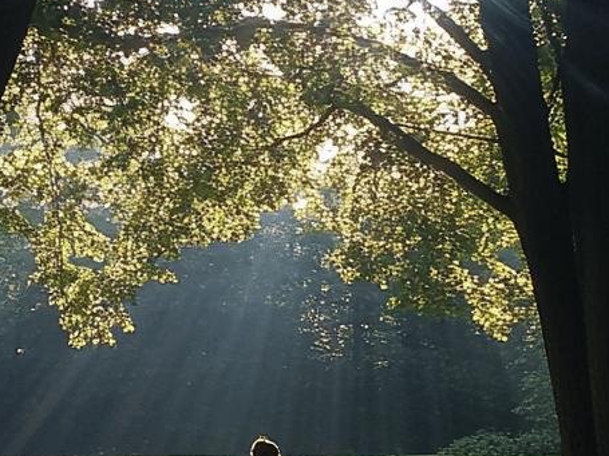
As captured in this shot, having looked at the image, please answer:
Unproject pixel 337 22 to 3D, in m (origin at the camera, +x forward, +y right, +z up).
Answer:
(15.68, 0.42, 2.61)

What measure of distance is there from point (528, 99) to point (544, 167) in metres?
0.78

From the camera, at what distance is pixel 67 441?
5601 centimetres

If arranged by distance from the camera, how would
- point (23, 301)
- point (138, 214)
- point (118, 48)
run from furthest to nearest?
point (23, 301), point (138, 214), point (118, 48)

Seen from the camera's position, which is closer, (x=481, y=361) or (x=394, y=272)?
(x=394, y=272)

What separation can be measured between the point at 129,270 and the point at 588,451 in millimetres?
7663

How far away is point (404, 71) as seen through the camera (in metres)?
16.7

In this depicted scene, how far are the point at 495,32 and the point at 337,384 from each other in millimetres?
43019

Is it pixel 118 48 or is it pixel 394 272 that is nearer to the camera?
pixel 118 48

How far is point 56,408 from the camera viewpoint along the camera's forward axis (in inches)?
2190

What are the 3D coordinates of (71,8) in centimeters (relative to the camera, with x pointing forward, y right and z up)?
(1232, -234, 219)

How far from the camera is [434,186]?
1845 cm

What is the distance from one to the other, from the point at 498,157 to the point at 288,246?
39190 mm

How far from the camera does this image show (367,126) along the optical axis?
17.6 m

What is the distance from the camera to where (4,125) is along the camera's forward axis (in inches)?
566

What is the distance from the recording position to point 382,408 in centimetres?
5578

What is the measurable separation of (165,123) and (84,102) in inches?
107

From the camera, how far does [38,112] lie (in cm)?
1415

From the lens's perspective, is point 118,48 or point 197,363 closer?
point 118,48

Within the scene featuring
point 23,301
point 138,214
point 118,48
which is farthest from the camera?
point 23,301

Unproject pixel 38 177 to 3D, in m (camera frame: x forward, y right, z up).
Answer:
(15.44, -3.36, 0.64)

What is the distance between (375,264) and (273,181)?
241 cm

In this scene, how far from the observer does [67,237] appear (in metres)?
16.1
